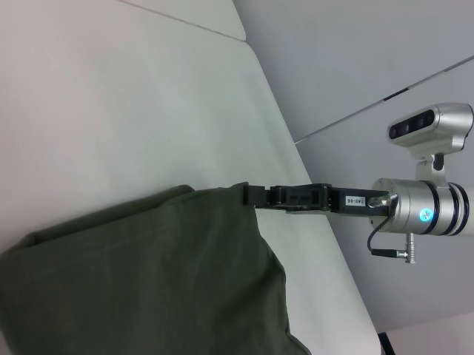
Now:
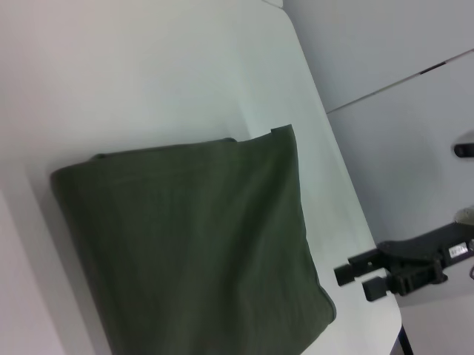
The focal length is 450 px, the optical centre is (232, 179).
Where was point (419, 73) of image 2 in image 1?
[383, 100]
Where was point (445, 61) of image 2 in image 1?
[408, 87]
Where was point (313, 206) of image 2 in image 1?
[286, 239]
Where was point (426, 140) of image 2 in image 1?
[395, 165]
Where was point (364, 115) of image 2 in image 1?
[334, 142]
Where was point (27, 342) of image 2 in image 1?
out of view
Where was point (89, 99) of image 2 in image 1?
[38, 154]
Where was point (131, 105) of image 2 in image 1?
[84, 155]
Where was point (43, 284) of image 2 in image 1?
out of view
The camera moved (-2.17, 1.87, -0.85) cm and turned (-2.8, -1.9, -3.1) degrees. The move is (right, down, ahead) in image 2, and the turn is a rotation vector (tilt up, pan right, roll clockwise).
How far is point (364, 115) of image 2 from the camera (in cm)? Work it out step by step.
In image 1: (334, 142)
Lens distortion: small
With the camera's turn undone = (334, 142) rotated by (2.8, 1.9, 3.1) degrees = (353, 125)
Shift in x = 353 - 364 = -11 px
Pixels from centre = 353 - 232 = 121 px
Depth = (focal length * move right - pixels from centre * move ahead) / shift = (450 * (-2.17) - 121 * (-0.85)) / (-11) = (-976.5 - (-102.85)) / (-11) = -873.65 / (-11) = 79.4 cm
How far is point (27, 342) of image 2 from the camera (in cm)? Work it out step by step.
In image 1: out of view, so can't triangulate
Estimated depth ~ 25.3 cm
